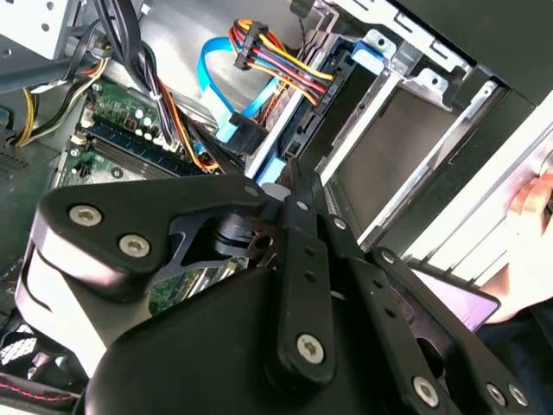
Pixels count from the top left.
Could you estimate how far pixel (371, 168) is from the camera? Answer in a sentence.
Pixel (371, 168) sits 29.4cm from the camera.
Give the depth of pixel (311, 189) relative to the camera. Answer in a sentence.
The z-distance from the camera to pixel (311, 189) is 14.4cm.
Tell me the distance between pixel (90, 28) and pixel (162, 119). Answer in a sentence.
The direct distance between pixel (90, 28) and pixel (162, 119) works out to 7.7cm.
